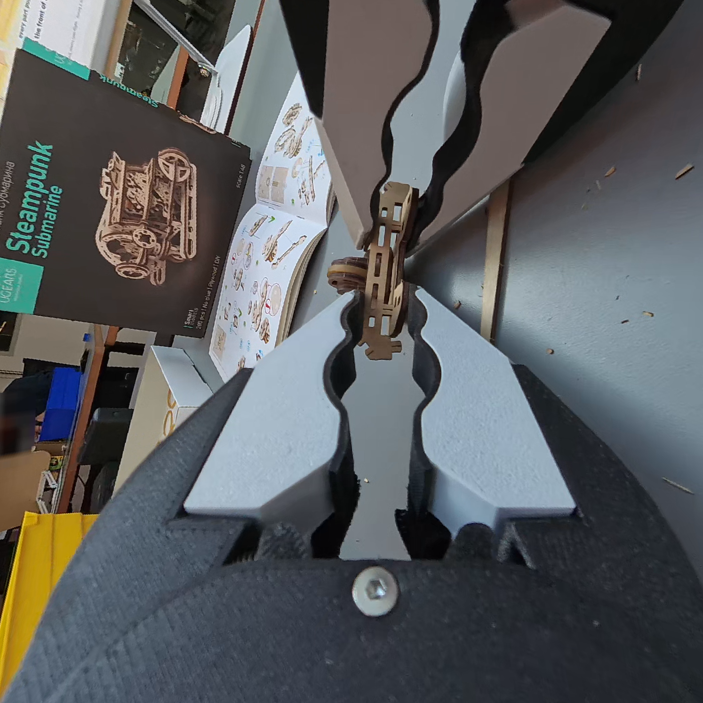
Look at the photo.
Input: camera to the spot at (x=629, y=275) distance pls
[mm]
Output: 97 mm.
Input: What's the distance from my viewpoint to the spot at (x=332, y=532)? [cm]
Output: 18.3 cm.
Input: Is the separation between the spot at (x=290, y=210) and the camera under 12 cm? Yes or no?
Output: No.
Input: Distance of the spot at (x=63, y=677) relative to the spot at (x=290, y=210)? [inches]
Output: 10.6 in.
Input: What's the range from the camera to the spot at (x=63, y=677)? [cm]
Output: 5.3 cm.
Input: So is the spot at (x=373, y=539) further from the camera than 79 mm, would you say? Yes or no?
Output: Yes.
